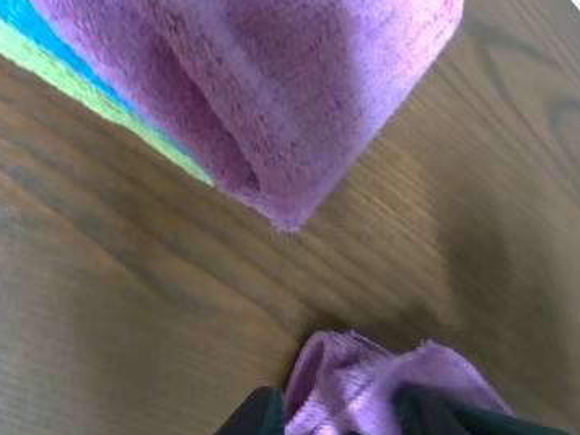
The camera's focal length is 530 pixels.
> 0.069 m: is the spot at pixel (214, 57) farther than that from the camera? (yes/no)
Yes.
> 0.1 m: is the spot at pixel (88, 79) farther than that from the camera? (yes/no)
Yes.
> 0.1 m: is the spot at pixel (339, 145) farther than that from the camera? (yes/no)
Yes.
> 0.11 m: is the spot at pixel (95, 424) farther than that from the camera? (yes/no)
Yes.
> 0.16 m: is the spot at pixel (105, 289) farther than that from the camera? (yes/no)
Yes.
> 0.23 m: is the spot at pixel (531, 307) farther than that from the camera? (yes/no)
Yes.
